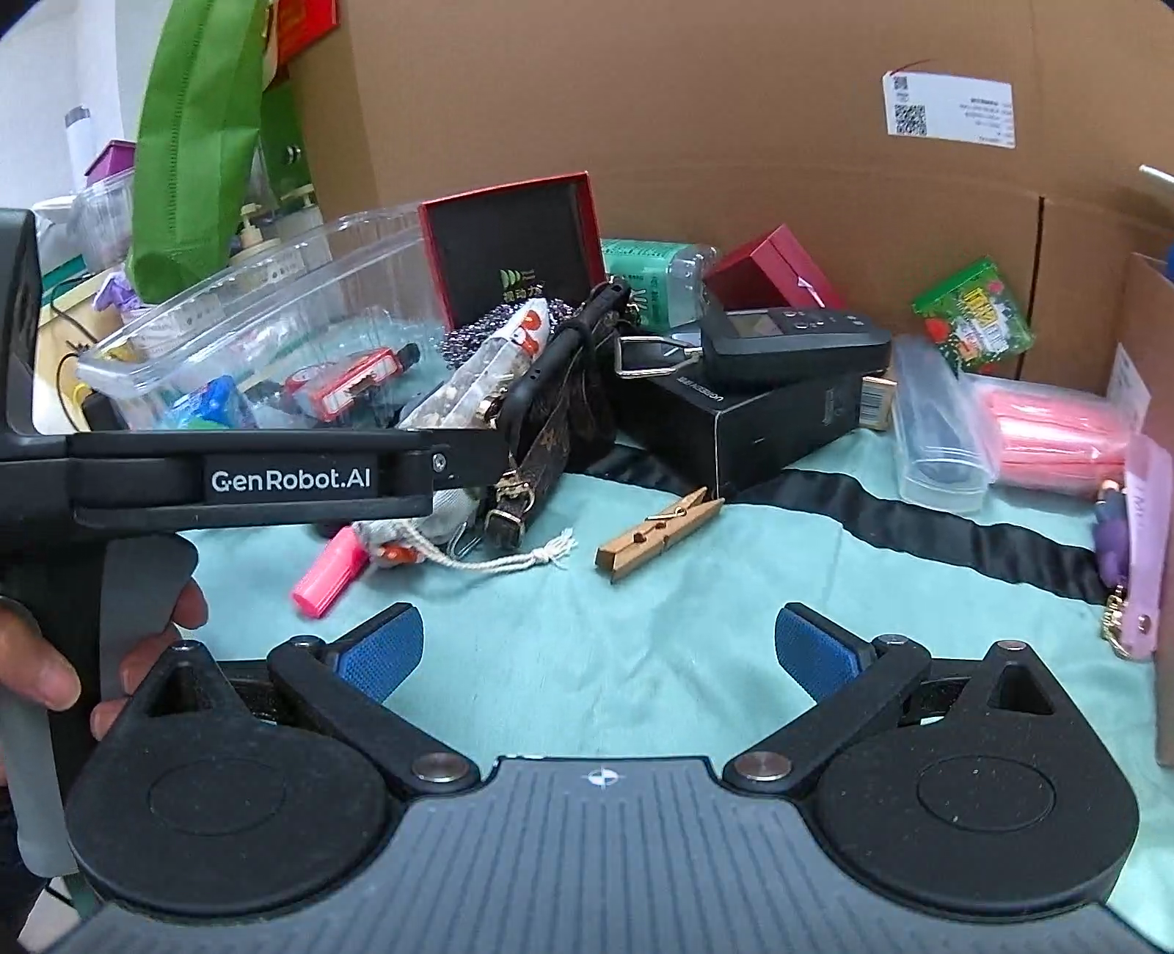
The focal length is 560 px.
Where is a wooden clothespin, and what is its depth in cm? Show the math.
Position in the image: (660, 531)
Endpoints: (598, 570), (716, 498)
Span in the image = √((716 - 598)² + (570 - 498)²) = 138 px
Physical span ≈ 5.7 cm
Distance from the camera = focal length · physical span / span in the image = 560 · 5.7 / 138 = 23.1 cm
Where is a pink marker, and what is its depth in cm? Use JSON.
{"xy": [330, 573], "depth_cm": 21.4}
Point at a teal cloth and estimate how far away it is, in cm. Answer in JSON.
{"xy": [660, 624], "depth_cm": 19.0}
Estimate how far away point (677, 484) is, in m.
0.256
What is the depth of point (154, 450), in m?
0.080
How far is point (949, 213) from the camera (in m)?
0.253
